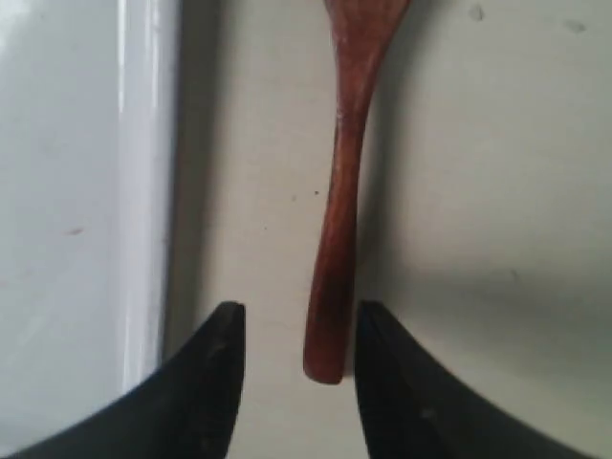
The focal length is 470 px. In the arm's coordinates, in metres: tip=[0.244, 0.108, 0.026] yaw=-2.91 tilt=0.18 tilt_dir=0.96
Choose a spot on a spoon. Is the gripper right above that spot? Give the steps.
Spoon: pixel (343, 211)
Going straight down, the gripper lands at: (315, 263)
Offset right in the picture ≈ 0.008 m
Offset up in the picture ≈ 0.019 m
Picture right, in the arm's axes = (cos(yaw), sin(yaw)) = (cos(-2.91), sin(-2.91)) = (-0.973, -0.230)
Picture up, in the arm's axes = (-sin(yaw), cos(yaw)) = (0.230, -0.973)
Move = offset right × picture right + offset up × picture up = 0.008 × (-0.973, -0.230) + 0.019 × (0.230, -0.973) = (-0.003, -0.020) m
New position = tip + move = (0.244, 0.108) + (-0.003, -0.020) = (0.241, 0.088) m
Length of the move = √((-0.003)² + (-0.020)²) = 0.02022 m
Lined up (within 0.02 m)? 0.02022 ≥ 0.02, so no
